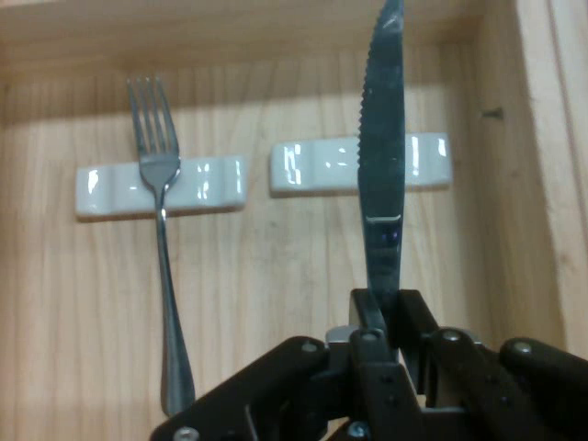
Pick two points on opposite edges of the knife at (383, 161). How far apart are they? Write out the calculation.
Physical size ~ 1.4 cm
Edges: (358, 161), (404, 161)
Size in the image = 404 - 358 = 46 px
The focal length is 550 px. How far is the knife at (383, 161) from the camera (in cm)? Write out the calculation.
Depth = focal length * physical size / size in the image = 550 * 1.4 / 46 = 16.7 cm
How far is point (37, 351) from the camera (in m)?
0.341
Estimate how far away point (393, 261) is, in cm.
17.7
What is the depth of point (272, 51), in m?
0.354
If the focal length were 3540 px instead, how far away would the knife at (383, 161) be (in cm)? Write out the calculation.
Depth = focal length * physical size / size in the image = 3540 * 1.4 / 46 = 107.7 cm
